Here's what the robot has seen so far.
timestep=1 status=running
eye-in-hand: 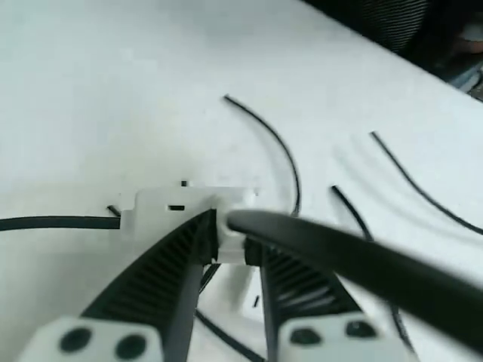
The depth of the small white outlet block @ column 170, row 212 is 14 centimeters.
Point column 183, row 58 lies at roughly 28 centimeters from the camera.
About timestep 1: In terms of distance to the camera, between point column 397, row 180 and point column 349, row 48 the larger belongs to point column 349, row 48.
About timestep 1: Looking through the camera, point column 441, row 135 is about 28 centimeters away.
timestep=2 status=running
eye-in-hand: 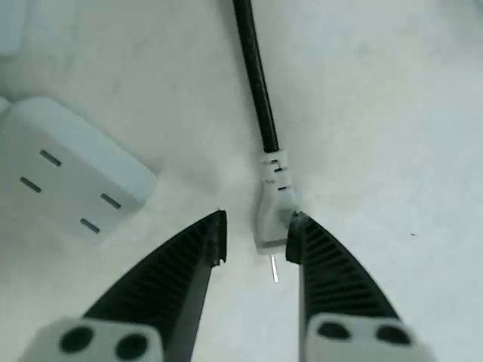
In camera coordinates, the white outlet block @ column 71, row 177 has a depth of 11 centimeters.
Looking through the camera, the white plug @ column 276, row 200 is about 13 centimeters away.
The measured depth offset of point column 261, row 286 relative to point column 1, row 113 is 4 centimeters.
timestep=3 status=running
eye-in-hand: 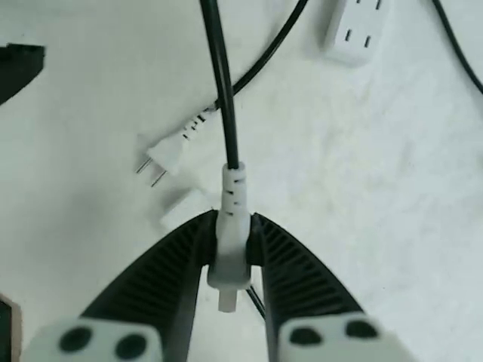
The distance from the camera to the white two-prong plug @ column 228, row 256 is 12 centimeters.
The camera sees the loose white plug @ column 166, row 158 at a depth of 21 centimeters.
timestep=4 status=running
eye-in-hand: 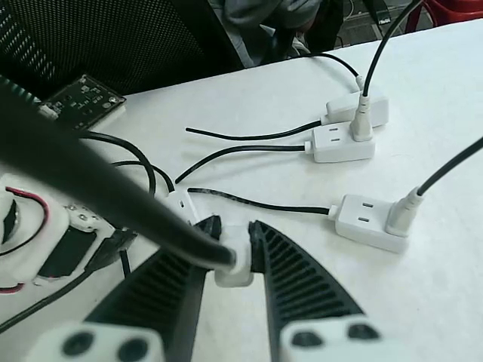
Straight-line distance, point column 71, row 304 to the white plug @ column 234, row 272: 22 centimeters.
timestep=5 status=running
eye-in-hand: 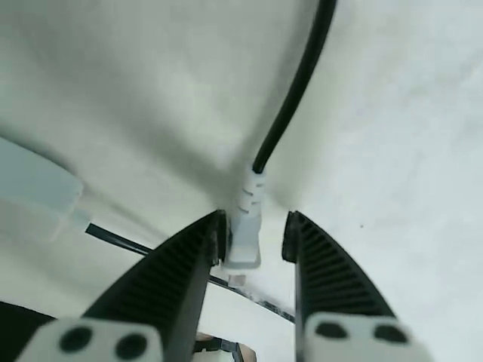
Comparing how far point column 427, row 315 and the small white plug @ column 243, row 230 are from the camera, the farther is point column 427, row 315.
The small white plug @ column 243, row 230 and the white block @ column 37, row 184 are 7 centimeters apart.
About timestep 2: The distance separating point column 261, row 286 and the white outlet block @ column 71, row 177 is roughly 9 centimeters.
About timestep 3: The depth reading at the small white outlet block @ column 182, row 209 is 23 centimeters.
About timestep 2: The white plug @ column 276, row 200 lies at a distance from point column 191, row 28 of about 7 centimeters.
